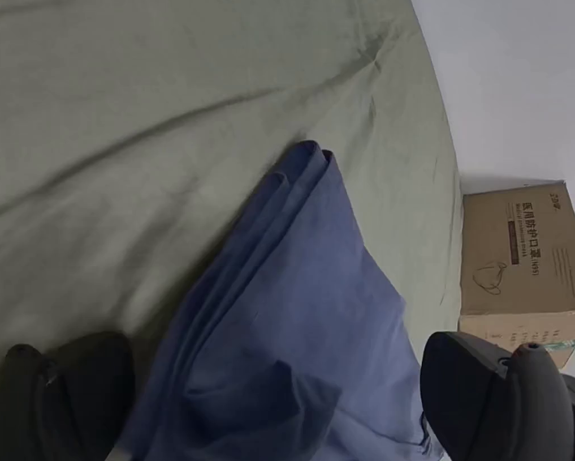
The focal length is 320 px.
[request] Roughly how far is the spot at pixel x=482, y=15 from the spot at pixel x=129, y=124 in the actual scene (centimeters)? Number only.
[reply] 113
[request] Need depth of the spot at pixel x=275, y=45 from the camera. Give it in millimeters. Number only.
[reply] 158
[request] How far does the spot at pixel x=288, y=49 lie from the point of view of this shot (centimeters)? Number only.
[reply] 17
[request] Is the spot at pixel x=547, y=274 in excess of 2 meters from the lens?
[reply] no
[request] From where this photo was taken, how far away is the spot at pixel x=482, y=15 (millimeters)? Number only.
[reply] 741
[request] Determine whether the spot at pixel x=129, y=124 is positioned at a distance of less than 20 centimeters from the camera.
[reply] yes
